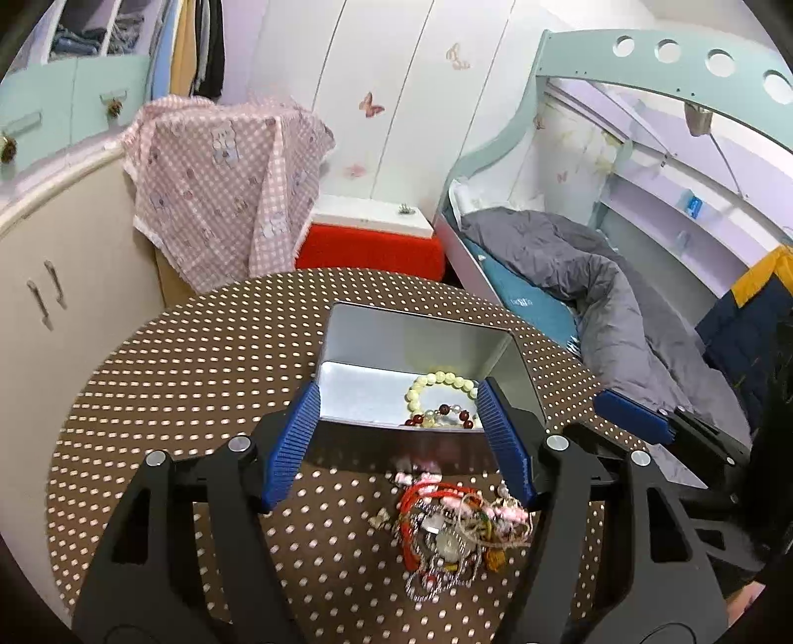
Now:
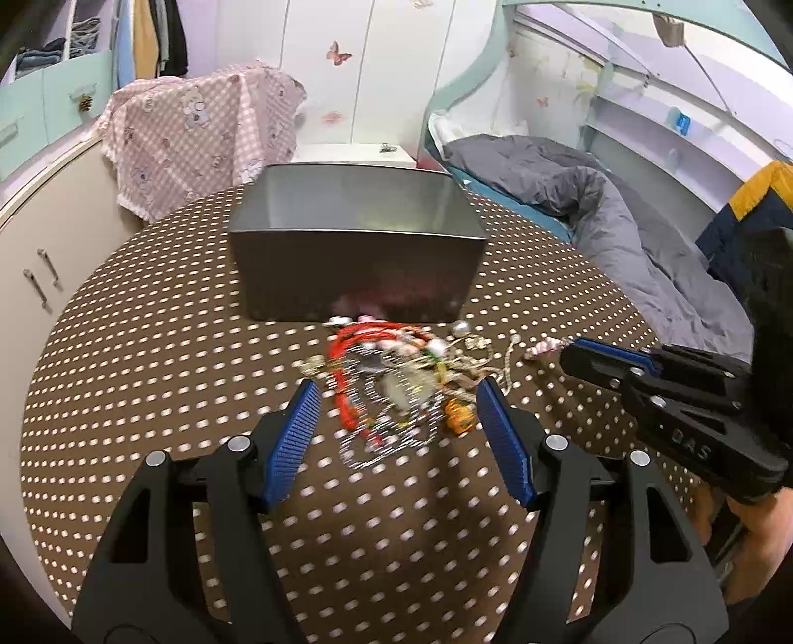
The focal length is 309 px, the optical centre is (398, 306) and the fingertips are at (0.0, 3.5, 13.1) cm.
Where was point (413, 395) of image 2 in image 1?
[462, 545]
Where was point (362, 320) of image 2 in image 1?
[423, 477]
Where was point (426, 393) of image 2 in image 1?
[472, 546]
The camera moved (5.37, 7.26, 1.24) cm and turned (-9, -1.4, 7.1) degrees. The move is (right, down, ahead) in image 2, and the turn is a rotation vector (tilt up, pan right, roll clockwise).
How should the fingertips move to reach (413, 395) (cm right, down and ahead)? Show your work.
Same point in image 1: (462, 545)
Lens distortion: too large to triangulate
Estimated depth ≈ 15.1 cm
Right of the camera ≈ 0.8 cm
Down from the camera ≈ 4.5 cm
From the fingertips = (right, down, depth) - fingertips = (0.8, 4.5, 15.1) - (0.0, 3.5, 13.1) = (0.8, 1.0, 2.0) cm
Between the fingers? no
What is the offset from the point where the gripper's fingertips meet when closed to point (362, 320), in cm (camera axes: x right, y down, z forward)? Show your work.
Same point in image 1: (423, 477)
Lens distortion: too large to triangulate
Estimated depth ≈ 18.1 cm
Right of the camera = (x - centre x) * depth / focal length = (362 - 398) * 18.1 / 309 = -2.1 cm
Down from the camera = (y - centre y) * depth / focal length = (320 - 306) * 18.1 / 309 = 0.8 cm
From the fingertips = (right, down, depth) - fingertips = (-2.1, 0.8, 18.1) - (0.0, 3.5, 13.1) = (-2.1, -2.7, 5.0) cm
Between the fingers? no
